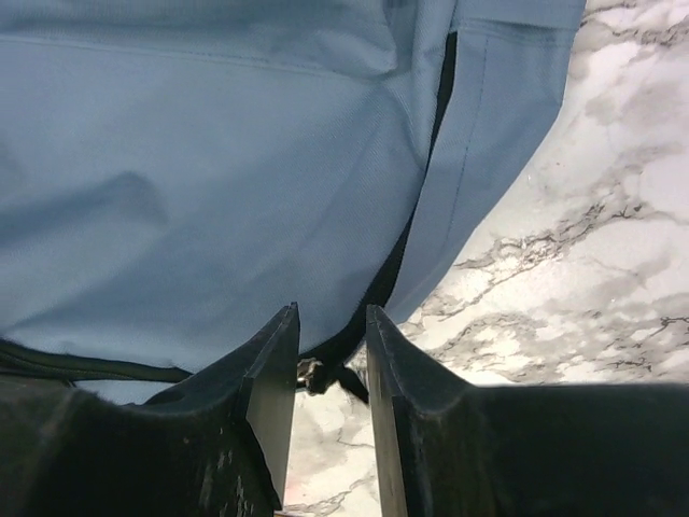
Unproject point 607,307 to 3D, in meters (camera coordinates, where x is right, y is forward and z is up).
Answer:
(0.146, 0.234, -0.026)

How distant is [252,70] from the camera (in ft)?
0.700

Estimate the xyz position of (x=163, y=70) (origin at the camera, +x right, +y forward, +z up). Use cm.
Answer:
(-9.4, 21.2, 9.7)

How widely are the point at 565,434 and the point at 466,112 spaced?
0.194 m

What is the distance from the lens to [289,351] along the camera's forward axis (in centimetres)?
13.4

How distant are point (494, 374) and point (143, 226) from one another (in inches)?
8.76

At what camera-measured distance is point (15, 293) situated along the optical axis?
24.1 centimetres

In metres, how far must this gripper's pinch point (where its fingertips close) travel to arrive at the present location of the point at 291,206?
0.102

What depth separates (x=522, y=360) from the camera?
9.78 inches

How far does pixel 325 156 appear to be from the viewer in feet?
0.741

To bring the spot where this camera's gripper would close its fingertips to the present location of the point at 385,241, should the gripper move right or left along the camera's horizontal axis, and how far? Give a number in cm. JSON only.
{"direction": "right", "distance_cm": 2.7}

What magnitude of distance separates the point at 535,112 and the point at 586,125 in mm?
32

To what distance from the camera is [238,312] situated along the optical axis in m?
0.248

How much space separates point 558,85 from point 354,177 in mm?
110

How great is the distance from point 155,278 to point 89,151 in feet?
0.252

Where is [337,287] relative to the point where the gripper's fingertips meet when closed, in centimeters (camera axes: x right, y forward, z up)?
(0.0, 9.3, 0.5)

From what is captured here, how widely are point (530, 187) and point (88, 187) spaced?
0.243 m

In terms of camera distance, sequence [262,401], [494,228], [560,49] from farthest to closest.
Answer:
1. [494,228]
2. [560,49]
3. [262,401]

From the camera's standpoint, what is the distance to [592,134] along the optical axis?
0.711 ft

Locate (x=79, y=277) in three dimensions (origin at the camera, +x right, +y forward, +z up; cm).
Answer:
(-15.7, 24.4, -0.9)

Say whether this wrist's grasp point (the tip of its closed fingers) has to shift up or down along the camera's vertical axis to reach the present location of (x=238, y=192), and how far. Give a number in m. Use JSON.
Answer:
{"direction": "up", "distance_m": 0.058}

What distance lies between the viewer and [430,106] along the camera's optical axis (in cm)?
20.7

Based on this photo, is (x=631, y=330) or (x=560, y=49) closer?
(x=560, y=49)

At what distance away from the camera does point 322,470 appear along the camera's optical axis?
0.286 m

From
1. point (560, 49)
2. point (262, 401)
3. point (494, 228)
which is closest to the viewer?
point (262, 401)

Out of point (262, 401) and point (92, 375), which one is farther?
point (92, 375)
